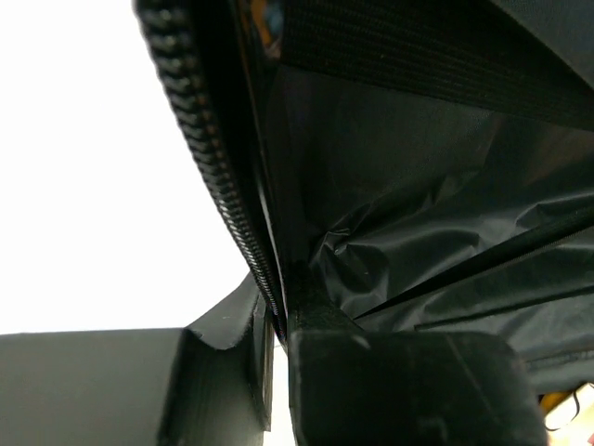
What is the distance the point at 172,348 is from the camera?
0.130 ft

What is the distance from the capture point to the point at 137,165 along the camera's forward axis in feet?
0.719

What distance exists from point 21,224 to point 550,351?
414 millimetres

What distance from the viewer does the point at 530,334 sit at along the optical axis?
30.1cm

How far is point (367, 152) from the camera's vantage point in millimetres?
216

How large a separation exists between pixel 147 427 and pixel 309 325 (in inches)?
2.02

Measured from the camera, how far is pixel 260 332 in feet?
0.304

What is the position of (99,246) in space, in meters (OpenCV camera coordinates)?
(-0.151, 0.014, 0.272)

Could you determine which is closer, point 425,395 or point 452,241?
point 425,395

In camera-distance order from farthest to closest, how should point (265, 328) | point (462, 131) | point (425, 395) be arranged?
1. point (462, 131)
2. point (265, 328)
3. point (425, 395)

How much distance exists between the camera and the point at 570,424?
310 mm

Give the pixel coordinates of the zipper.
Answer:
(209, 167)

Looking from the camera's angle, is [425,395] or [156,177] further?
[156,177]

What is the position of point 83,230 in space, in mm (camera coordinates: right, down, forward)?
(-152, 2, 254)

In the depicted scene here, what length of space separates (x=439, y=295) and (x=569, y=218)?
10.9cm

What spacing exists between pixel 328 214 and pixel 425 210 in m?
0.068

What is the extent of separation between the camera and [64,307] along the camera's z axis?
13.00 inches

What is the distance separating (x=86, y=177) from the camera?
8.62 inches
